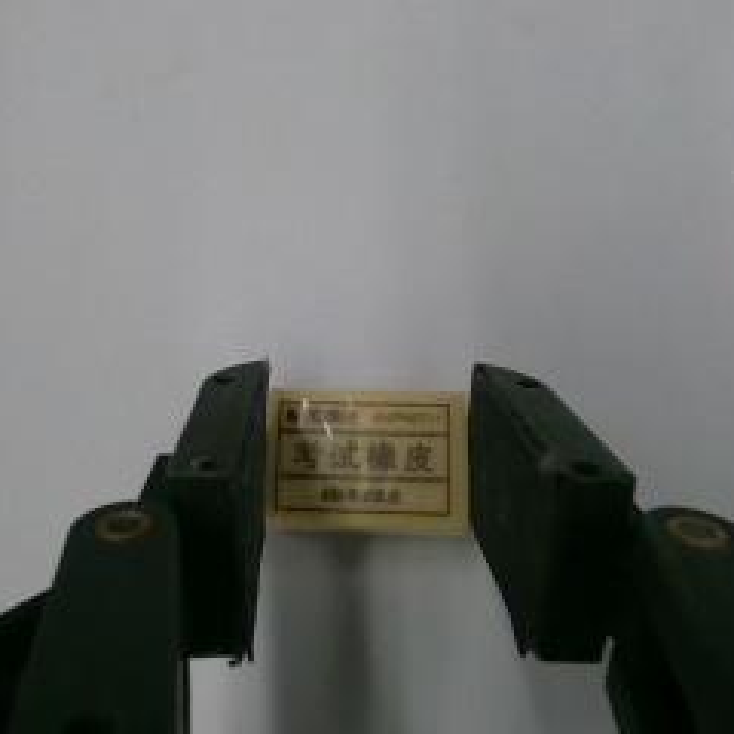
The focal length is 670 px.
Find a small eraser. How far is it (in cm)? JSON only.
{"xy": [368, 460], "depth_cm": 8.7}
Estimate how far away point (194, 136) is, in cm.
14.2
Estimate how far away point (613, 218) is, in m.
0.127
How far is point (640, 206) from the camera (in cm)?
12.7
